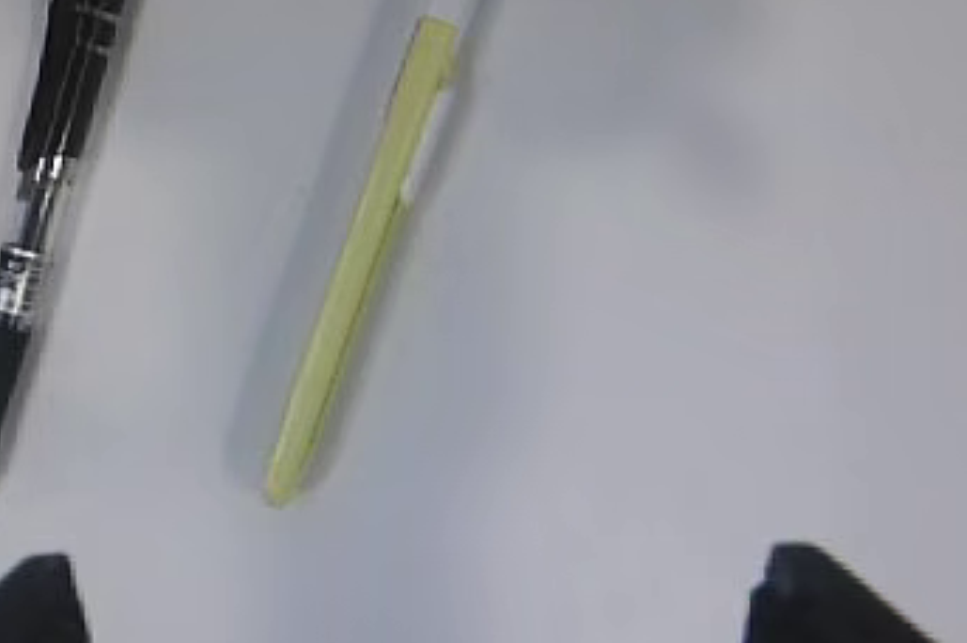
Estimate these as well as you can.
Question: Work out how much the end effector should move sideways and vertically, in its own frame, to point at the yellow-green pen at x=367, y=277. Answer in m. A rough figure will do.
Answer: Move 0.01 m left and 0.05 m down.

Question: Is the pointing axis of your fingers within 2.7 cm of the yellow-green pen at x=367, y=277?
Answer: No

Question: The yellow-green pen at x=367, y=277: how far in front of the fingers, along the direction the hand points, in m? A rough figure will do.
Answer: Around 0.19 m forward.

